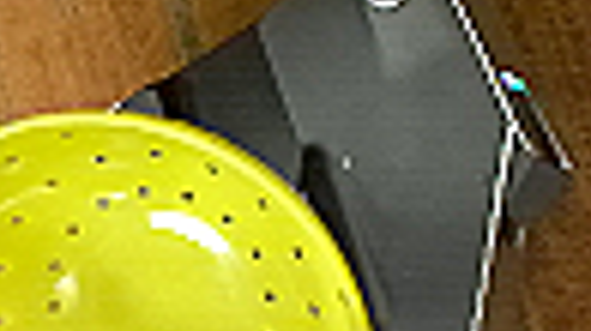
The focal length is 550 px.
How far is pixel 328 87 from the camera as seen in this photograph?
0.61m

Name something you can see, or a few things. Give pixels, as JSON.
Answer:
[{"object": "yellow-green perforated bowl", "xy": [87, 279]}]

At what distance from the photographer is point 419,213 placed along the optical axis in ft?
1.86

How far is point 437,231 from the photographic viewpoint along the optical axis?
55.9 centimetres

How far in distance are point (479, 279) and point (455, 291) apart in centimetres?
2.7

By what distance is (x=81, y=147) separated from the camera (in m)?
0.13

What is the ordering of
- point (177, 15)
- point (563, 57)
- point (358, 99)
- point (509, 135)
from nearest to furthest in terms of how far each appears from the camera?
point (509, 135) < point (358, 99) < point (563, 57) < point (177, 15)

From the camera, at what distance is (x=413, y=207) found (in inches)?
22.47

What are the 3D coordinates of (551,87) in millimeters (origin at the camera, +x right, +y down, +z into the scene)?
(354, -110, 762)

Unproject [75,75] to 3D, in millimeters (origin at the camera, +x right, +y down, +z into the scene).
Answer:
(-500, -206, 1209)

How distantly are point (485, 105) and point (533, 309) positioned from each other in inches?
16.85

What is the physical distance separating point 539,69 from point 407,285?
0.39m

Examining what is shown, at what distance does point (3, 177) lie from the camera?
0.14 metres

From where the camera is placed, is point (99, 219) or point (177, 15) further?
point (177, 15)

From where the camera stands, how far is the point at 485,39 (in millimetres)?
546

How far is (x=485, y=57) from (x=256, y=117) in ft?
0.97

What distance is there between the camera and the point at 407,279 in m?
0.58

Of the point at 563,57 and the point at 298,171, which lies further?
the point at 563,57
